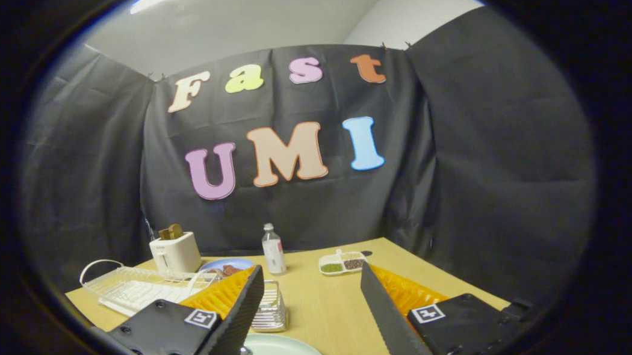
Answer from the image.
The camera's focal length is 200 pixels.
Locate the small plastic bottle with one point.
(273, 250)
how far away is point (296, 50) from point (475, 131)
Reply in plain English.
About 1.144 m, straight-line.
wooden table visible? (yes/no)
yes
So how far away from us is the blue plate in this picture? Reply in plain English.
Estimated at 0.614 m.
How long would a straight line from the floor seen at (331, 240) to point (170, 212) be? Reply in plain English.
I can't see the floor here.
Do you have the white toaster in sight? (yes/no)
yes
